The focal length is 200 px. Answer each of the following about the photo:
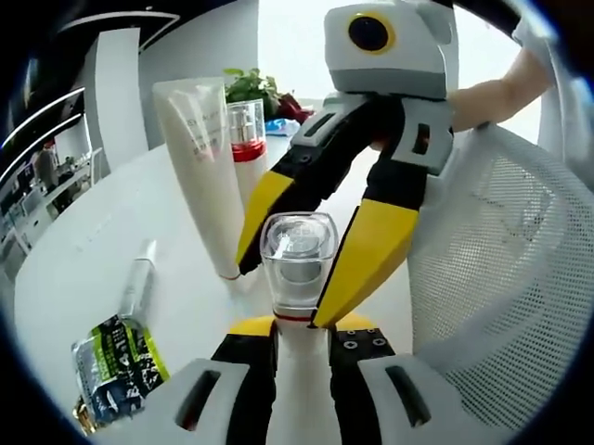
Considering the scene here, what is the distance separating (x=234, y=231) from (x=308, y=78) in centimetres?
239.2

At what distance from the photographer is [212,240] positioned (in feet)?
0.432

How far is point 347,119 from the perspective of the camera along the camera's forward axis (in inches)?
3.98

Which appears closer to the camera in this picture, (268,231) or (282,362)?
(268,231)

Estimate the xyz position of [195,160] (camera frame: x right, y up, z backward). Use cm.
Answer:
(-6.0, 3.5, -9.7)

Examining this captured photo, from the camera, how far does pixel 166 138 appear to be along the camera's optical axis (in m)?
0.081

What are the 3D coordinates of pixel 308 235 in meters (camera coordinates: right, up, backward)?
(0.003, -0.005, -0.079)

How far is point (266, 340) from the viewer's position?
0.264 feet

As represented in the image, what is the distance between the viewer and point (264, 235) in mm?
81

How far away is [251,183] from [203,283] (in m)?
0.126

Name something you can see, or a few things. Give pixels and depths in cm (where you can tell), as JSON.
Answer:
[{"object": "white tube", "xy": [202, 167], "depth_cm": 10.3}, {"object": "red-based bottle", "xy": [247, 139], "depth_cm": 14.3}, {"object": "white worktop", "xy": [83, 250]}]

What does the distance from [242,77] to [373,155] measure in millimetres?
728

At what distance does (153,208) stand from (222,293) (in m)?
0.281

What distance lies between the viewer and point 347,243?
0.205 feet

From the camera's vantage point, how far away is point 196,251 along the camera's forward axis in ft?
0.756

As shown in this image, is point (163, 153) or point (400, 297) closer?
point (400, 297)

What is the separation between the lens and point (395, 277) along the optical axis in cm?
19.6

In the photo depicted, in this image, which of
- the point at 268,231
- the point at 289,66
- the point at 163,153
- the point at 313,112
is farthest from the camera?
the point at 289,66
